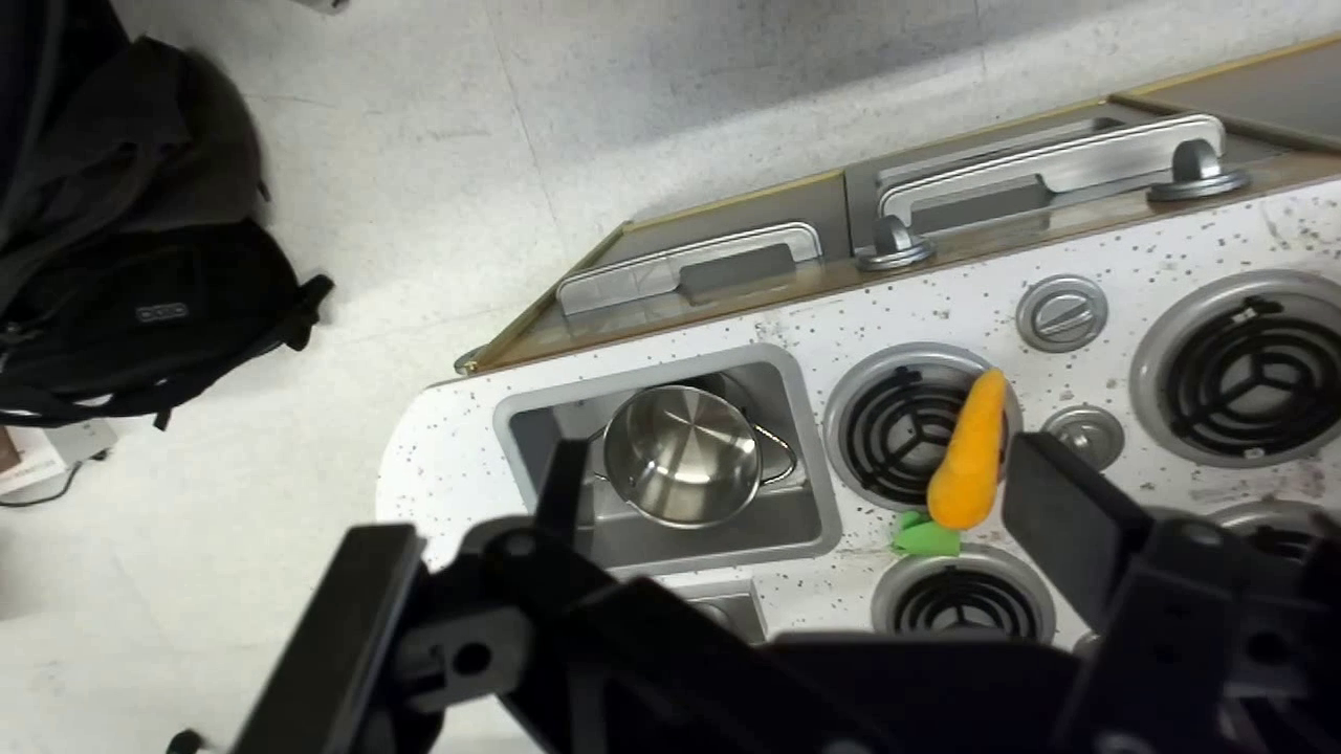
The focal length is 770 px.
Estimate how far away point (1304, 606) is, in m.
0.11
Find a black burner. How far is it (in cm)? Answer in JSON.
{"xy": [1254, 370], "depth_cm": 48.6}
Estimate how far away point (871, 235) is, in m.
0.64
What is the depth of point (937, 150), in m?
0.93
